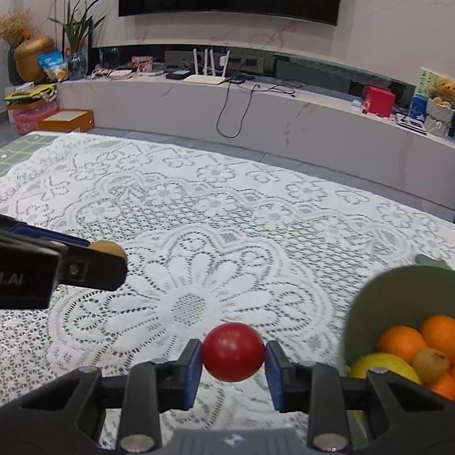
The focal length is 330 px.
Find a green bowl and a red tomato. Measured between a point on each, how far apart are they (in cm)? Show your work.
Green bowl: at (402, 296), depth ≈ 23.8 cm
Red tomato: at (233, 350), depth ≈ 14.0 cm
Gap across the image ≈ 13.4 cm
Depth gap = 23.8 - 14.0 = 9.8 cm
Total distance = √(gap across the image² + depth gap²) = √(13.4² + 9.8²) = 16.6 cm
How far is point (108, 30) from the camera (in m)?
1.564
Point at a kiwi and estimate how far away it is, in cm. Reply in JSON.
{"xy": [431, 363], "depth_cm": 19.3}
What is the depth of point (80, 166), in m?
0.491
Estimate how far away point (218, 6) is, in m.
1.257
